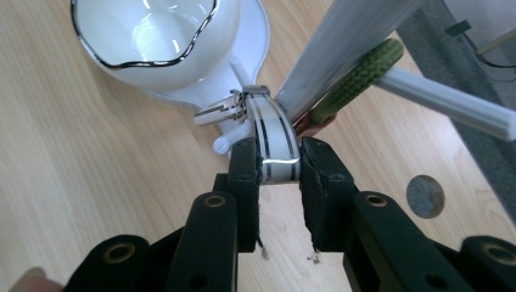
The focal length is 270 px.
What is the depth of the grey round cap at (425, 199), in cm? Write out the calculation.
Actual span ≈ 4.9 cm
Edges: (425, 175), (425, 218)
Apparent span = 218 - 175 = 43 px
Depth = focal length · actual span / apparent span = 270 · 4.9 / 43 = 30.8 cm
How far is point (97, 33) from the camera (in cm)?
22.4
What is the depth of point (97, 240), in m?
0.238
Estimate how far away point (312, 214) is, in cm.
8.5
